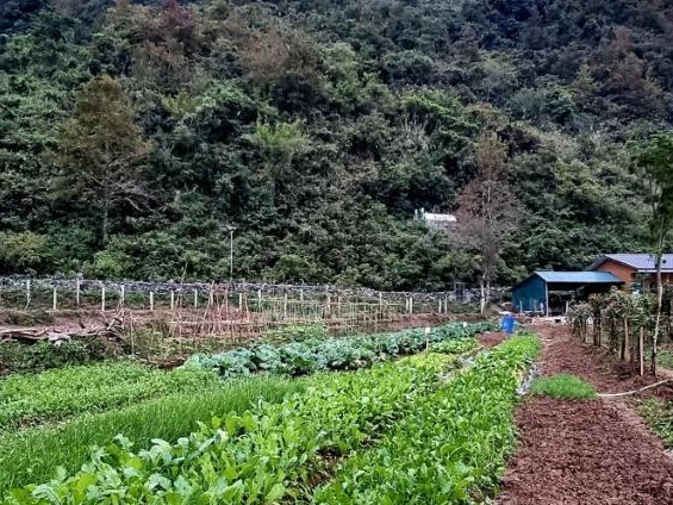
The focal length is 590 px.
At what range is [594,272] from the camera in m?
39.5

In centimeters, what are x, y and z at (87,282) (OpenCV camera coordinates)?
(-1073, 131, 2567)

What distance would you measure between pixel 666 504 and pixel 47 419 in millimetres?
7439

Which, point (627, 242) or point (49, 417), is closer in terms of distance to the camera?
point (49, 417)

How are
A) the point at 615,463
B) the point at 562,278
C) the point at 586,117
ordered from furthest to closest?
the point at 586,117 → the point at 562,278 → the point at 615,463

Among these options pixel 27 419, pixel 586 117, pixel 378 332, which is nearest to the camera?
pixel 27 419

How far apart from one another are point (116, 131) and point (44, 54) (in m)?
20.3

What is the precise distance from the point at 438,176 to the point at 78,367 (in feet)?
128

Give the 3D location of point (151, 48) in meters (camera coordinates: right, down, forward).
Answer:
(-15.91, -17.65, 51.50)

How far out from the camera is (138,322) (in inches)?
693

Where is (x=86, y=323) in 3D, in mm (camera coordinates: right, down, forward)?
(-7653, 2173, 18219)

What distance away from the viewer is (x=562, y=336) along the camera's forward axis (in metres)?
26.2

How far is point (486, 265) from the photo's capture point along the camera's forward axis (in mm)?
40663

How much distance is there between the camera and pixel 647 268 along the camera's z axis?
34.9m

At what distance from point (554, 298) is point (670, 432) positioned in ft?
110

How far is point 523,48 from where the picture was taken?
75388 millimetres

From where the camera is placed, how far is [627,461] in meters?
6.15

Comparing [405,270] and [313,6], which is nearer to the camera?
[405,270]

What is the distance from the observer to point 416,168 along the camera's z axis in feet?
157

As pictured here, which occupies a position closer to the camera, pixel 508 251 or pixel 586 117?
pixel 508 251

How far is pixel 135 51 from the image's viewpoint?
51562 mm

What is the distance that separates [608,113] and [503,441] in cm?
6904

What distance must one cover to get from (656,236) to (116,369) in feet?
74.9
